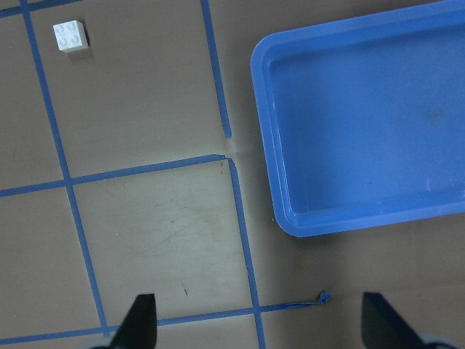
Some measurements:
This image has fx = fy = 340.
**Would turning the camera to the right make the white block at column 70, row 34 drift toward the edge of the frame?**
yes

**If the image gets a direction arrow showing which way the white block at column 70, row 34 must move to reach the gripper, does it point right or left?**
right

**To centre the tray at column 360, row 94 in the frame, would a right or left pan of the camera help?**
right

